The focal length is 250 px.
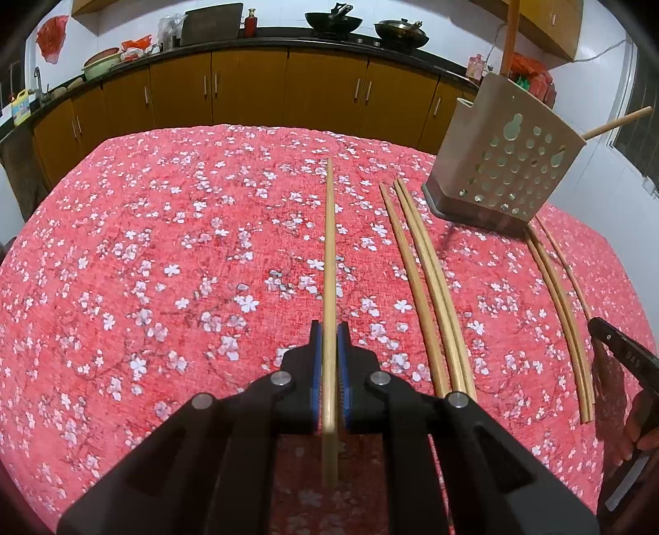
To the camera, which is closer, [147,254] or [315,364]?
[315,364]

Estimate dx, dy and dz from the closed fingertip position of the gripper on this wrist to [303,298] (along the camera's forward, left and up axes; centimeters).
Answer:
(1.1, 1.4, 1.8)

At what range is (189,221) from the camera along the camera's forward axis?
0.165 meters

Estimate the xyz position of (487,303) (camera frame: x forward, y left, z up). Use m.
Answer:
(0.159, -0.118, -0.025)

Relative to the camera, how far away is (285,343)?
0.123 metres

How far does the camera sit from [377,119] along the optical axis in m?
1.130

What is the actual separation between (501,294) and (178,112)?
1.505 m

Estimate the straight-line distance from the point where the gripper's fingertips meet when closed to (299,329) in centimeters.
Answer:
1.5

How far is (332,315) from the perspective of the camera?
124mm

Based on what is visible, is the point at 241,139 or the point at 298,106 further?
the point at 298,106

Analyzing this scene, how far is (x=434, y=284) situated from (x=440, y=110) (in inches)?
53.26

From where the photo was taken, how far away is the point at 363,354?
3.69 inches

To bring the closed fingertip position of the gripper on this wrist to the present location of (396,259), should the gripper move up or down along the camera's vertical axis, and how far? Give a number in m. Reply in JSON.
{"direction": "up", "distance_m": 0.041}

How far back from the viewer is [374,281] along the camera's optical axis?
0.156 metres

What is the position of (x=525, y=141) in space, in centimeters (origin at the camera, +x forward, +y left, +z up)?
(14.0, -16.1, 10.4)

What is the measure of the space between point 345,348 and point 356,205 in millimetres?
138

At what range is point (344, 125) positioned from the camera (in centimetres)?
115.7

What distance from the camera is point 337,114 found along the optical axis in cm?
111.0

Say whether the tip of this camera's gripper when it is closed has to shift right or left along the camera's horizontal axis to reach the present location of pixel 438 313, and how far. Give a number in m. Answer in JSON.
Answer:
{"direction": "right", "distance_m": 0.068}

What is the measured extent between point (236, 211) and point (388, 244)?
116mm

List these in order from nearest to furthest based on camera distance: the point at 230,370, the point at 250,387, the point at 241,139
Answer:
the point at 250,387 → the point at 230,370 → the point at 241,139

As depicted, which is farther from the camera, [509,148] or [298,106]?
[298,106]

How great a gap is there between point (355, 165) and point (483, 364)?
217mm

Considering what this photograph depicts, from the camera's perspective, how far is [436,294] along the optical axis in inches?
5.98

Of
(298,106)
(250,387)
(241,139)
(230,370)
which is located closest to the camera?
(250,387)

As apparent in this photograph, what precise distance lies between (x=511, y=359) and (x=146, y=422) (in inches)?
8.61

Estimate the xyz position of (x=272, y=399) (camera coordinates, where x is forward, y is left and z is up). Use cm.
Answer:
(6.8, 1.7, -4.0)
